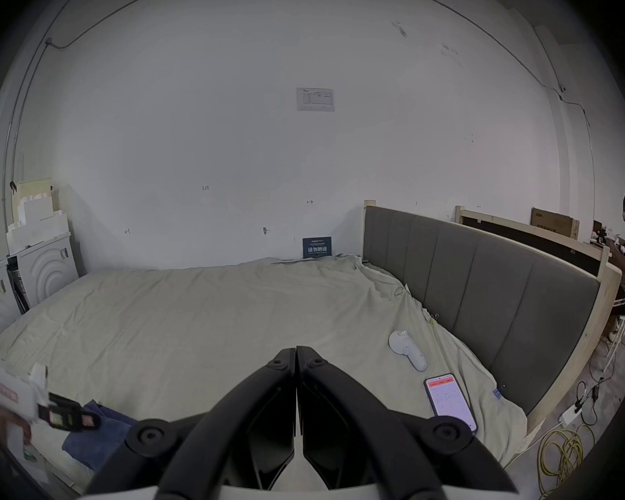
Given pixel <463, 156> and the wall @ <213, 129>, return the one farther from the camera. Reply in plain English. pixel <463, 156>
Which one is closer up, pixel <126, 290> or pixel <395, 207>? Reply in plain English. I'd say pixel <126, 290>.
I'm checking: pixel <346, 240> further than 80 cm from the camera? yes
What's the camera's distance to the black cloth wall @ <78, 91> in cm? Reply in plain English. I don't see the black cloth wall anywhere in the frame.
